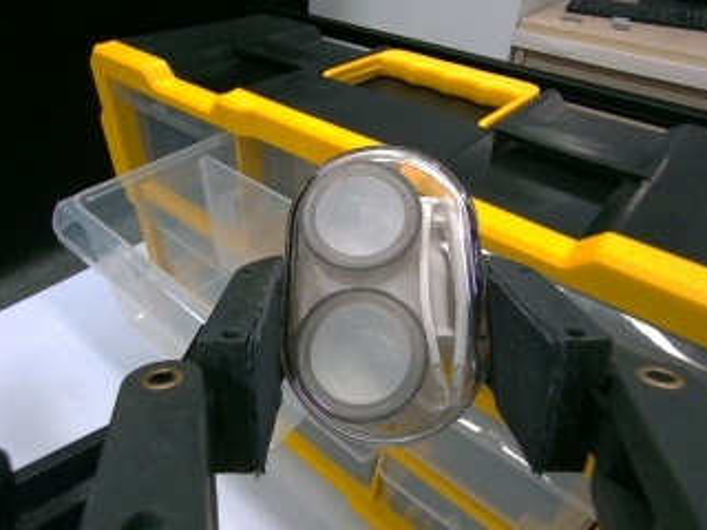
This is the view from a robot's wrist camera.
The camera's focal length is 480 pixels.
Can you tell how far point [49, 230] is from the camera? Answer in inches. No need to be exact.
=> 58 in
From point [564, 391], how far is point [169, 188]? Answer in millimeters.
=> 217 mm
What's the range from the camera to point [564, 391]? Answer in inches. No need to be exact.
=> 3 in
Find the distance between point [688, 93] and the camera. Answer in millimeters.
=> 1105 mm
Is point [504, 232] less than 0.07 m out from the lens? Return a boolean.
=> False
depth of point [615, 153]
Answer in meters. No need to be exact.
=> 0.22 m
